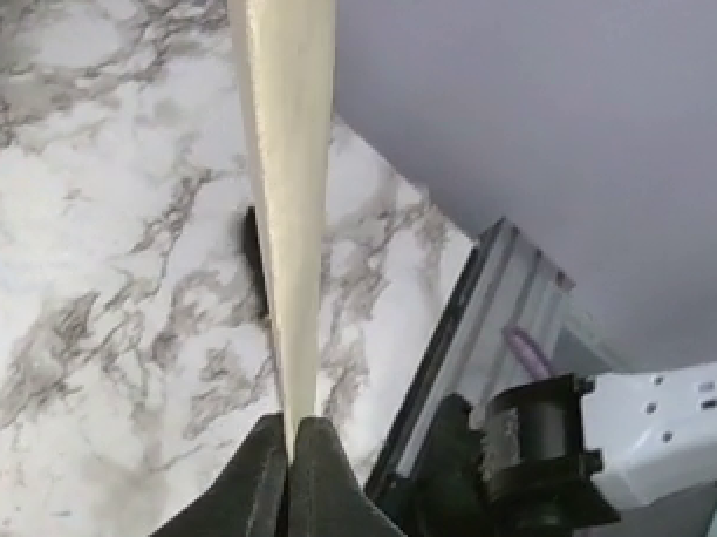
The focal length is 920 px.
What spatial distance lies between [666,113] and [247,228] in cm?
34.0

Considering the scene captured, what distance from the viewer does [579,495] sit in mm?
488

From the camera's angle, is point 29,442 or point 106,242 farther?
point 106,242

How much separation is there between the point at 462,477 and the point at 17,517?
264 millimetres

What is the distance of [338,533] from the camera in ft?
0.30

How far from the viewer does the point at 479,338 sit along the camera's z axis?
733 mm

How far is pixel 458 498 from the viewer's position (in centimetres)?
56.0

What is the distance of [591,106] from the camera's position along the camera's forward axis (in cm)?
74.1

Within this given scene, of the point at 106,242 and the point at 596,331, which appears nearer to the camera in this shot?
the point at 106,242

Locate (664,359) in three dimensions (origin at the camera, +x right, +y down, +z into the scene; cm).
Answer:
(28.7, 8.6, 86.4)

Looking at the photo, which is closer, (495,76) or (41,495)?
(41,495)

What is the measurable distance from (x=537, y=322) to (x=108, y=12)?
42.3 cm

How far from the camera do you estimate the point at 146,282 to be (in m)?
0.56

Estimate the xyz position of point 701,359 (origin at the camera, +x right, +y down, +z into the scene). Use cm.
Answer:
(31.7, 8.5, 84.9)

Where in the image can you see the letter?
(291, 148)

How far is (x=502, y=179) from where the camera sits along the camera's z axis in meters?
0.81

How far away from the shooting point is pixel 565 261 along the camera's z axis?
83.5cm

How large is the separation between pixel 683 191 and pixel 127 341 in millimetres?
469
